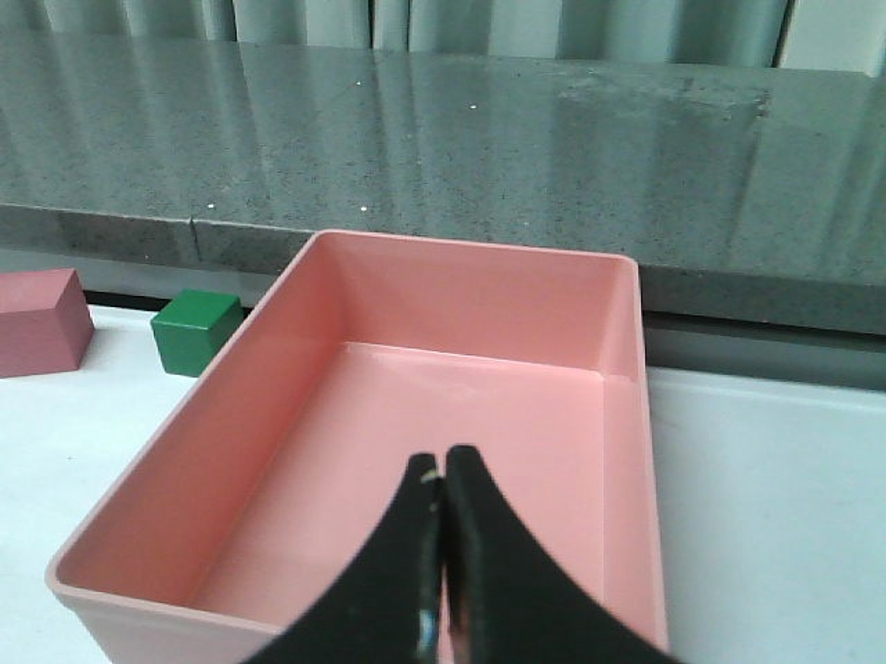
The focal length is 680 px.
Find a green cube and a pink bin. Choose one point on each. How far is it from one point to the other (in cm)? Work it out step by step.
Green cube: pixel (191, 328), depth: about 50.5 cm
Pink bin: pixel (392, 346), depth: about 55.9 cm
Difference in the image plane: about 14.5 cm
Depth difference = 55.9 - 50.5 = 5.4 cm
Straight-line distance = sqrt(difference in the image plane^2 + depth difference^2) = sqrt(14.5^2 + 5.4^2) = 15.5 cm
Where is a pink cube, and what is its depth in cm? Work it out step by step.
Pixel: (47, 328)
Opposite edges: (40, 271), (48, 372)
Size in pixels = sqrt((48 - 40)^2 + (372 - 271)^2) = 101 px
True size: about 7.8 cm
Depth = focal length * true size / size in pixels = 680 * 7.8 / 101 = 52.5 cm
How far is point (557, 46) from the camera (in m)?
1.014
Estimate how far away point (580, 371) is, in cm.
53.7
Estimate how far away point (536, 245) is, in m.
0.526
